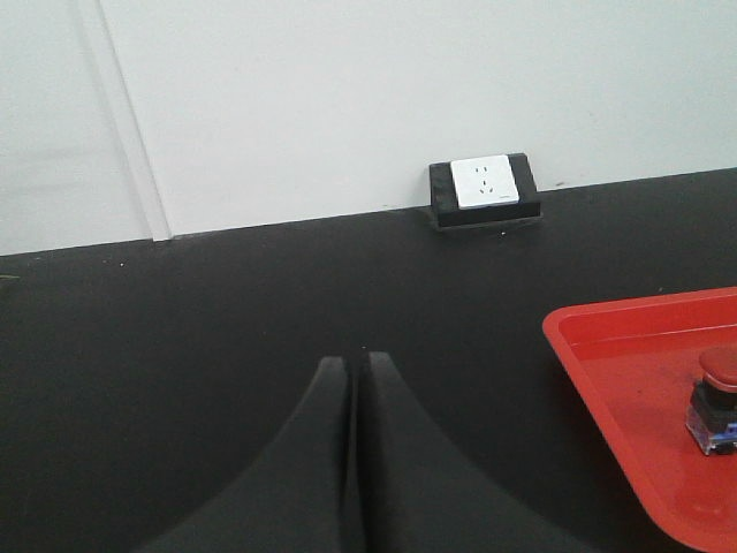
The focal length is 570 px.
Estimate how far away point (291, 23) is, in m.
0.777
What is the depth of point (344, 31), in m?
0.783
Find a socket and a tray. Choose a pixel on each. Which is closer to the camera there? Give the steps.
Socket: pixel (481, 179), depth: about 83.2 cm
Tray: pixel (628, 351), depth: about 53.1 cm
Depths: 53.1 < 83.2
Answer: tray
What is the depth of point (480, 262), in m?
0.722
